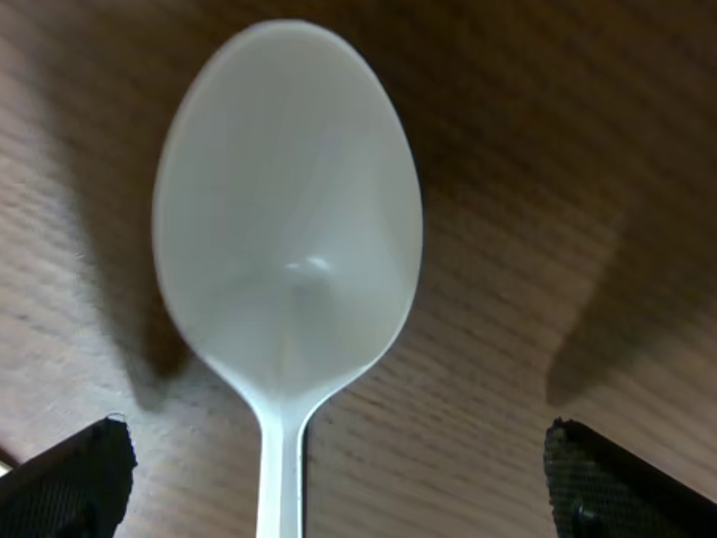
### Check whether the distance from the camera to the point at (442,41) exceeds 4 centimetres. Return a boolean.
true

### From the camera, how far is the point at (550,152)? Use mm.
about 78 millimetres

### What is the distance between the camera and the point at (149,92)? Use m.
about 0.071 metres

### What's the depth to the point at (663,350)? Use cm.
about 9.9 centimetres

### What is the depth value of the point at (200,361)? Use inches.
about 3.8 inches

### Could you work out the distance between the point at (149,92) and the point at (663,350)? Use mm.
about 100 millimetres

